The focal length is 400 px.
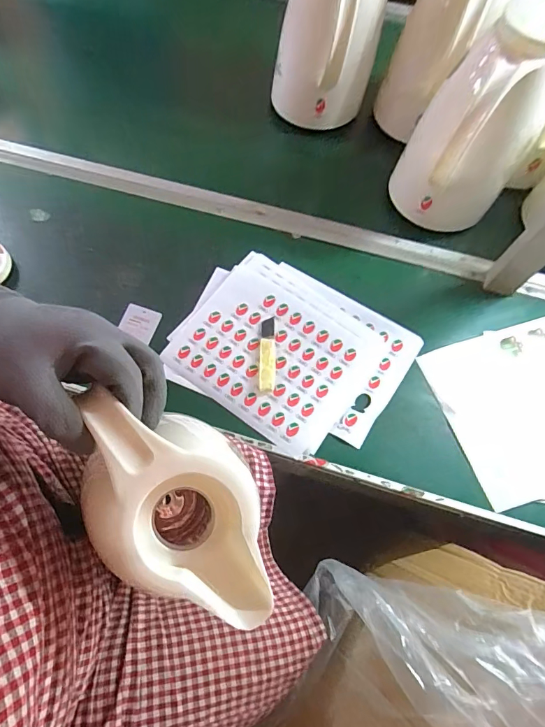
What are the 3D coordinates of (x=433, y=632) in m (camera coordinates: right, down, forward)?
(0.146, 0.253, 0.352)

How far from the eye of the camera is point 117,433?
0.23 meters

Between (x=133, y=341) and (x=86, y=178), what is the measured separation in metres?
0.49

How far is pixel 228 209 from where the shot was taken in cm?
65.1

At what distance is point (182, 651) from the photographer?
32.1cm

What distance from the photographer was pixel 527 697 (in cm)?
31.1

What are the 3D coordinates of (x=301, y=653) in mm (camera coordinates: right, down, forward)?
(29, 303, 368)

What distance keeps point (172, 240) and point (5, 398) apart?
1.418 ft

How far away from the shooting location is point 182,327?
1.809ft

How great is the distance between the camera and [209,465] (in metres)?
0.23

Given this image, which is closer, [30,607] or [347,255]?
[30,607]

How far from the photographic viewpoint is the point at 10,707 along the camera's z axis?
15.0cm

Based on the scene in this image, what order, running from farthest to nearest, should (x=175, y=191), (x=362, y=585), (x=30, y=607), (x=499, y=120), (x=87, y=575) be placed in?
1. (x=175, y=191)
2. (x=499, y=120)
3. (x=362, y=585)
4. (x=87, y=575)
5. (x=30, y=607)

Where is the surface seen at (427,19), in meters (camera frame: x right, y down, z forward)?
(0.190, -0.439, 0.703)

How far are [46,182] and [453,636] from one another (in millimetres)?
771

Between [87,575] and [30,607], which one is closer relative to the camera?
[30,607]

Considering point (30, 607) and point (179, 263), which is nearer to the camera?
point (30, 607)

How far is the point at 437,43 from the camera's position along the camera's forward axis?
26.89 inches

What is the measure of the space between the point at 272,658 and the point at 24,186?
718 millimetres

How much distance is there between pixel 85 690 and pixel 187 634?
10.2 cm

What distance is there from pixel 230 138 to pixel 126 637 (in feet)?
2.42

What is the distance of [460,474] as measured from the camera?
52.3cm

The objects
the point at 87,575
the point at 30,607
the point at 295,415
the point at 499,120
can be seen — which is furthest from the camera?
the point at 499,120
